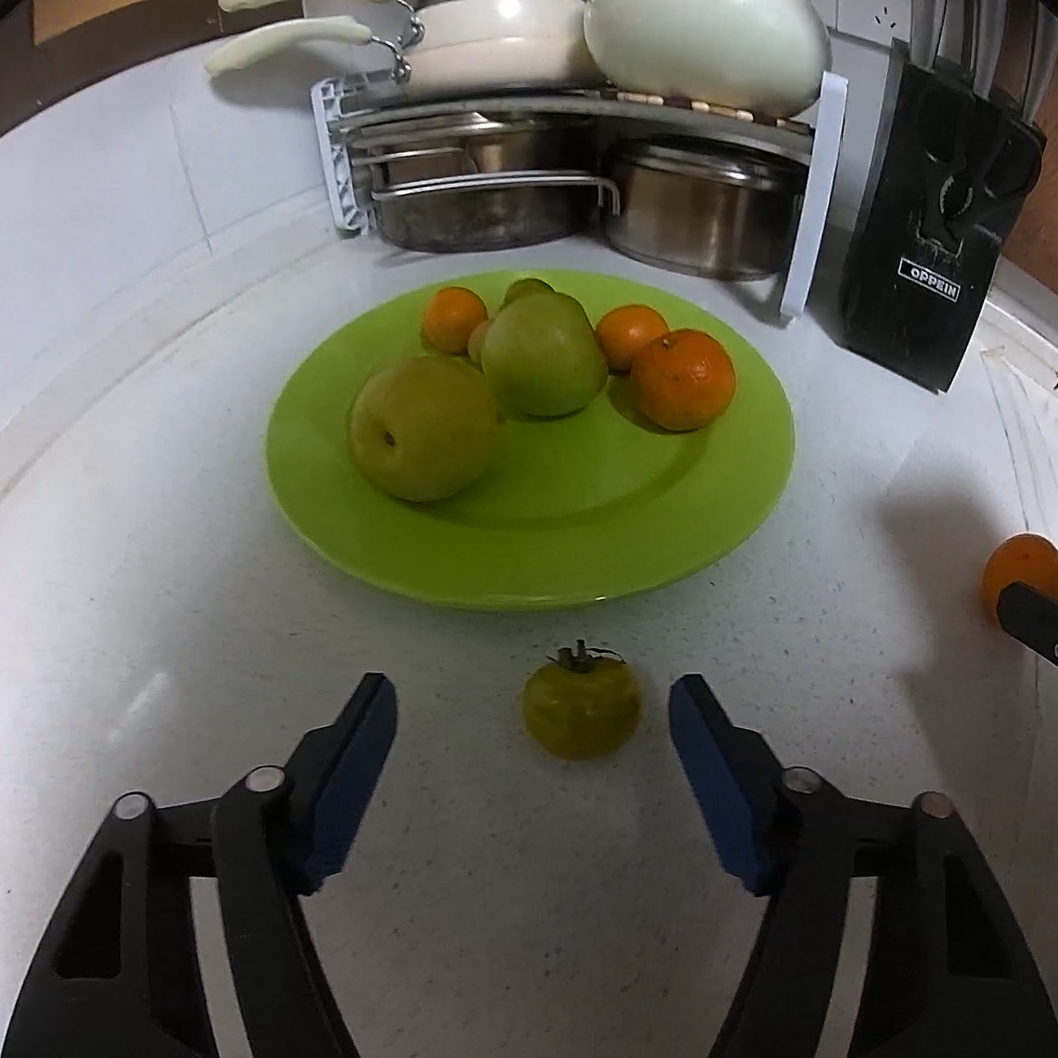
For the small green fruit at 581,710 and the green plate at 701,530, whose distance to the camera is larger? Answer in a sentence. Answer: The farther one is the green plate.
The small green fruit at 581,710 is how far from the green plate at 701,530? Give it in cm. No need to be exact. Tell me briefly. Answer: Straight line: 7 centimeters.
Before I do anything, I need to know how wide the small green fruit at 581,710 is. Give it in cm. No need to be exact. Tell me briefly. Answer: Maybe 3 centimeters.
